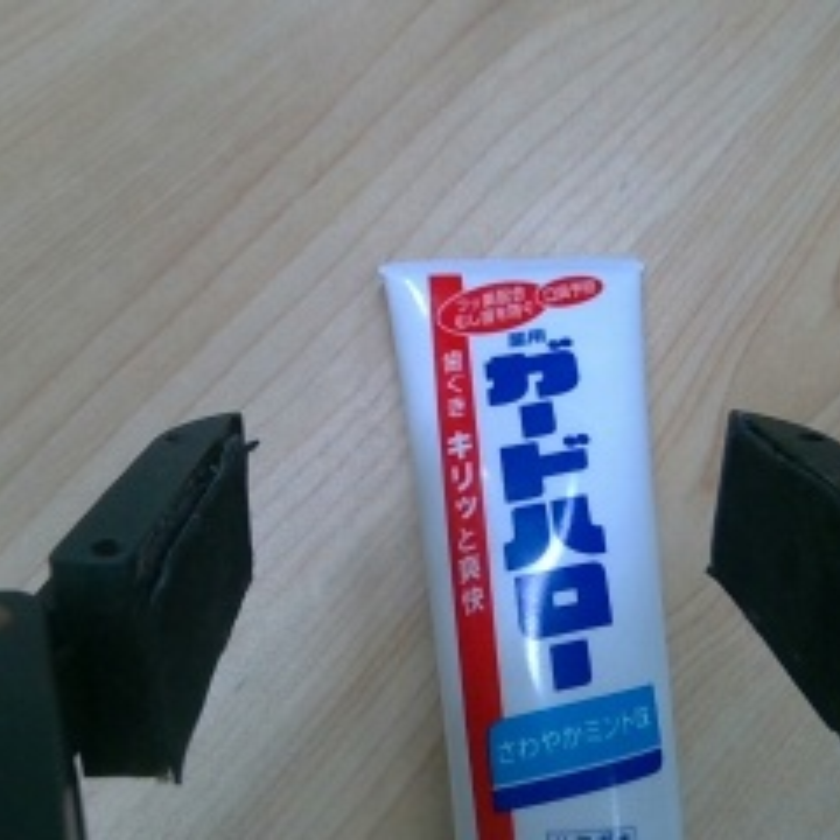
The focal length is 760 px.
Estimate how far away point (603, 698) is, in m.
0.13
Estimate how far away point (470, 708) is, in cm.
13.5
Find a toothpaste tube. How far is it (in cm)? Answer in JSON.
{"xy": [519, 337], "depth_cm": 16.4}
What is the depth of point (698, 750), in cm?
15.9
